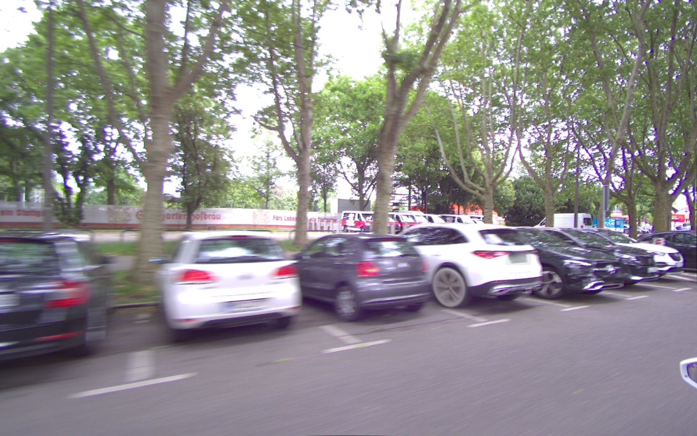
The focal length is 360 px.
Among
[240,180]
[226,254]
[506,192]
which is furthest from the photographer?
[506,192]

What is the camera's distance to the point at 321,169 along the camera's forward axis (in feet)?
162

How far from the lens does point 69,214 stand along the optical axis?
29.8 metres

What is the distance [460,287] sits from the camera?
6795 mm

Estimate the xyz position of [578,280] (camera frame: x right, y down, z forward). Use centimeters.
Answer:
(481, 122, 757)

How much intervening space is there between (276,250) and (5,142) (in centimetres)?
3899

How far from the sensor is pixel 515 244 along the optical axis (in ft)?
22.3

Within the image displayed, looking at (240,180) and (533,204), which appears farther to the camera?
(533,204)

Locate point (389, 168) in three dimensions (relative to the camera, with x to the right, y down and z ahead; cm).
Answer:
(133, -173, 1231)

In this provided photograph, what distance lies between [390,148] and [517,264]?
669 centimetres

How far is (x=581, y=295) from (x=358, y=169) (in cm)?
3871

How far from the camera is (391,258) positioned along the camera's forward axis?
580 centimetres

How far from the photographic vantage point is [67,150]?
27498 millimetres

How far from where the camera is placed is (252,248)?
502 centimetres

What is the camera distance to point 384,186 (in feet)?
39.7

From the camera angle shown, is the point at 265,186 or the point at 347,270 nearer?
the point at 347,270

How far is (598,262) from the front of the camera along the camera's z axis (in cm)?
767

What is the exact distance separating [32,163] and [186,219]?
1194 cm

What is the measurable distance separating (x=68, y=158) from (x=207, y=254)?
3443cm

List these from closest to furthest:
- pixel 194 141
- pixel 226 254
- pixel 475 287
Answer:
pixel 226 254 → pixel 475 287 → pixel 194 141

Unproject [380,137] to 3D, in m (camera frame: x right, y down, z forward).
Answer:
(0.94, -2.53, 11.40)

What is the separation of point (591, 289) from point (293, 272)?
295 inches

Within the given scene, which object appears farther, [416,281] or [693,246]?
[693,246]
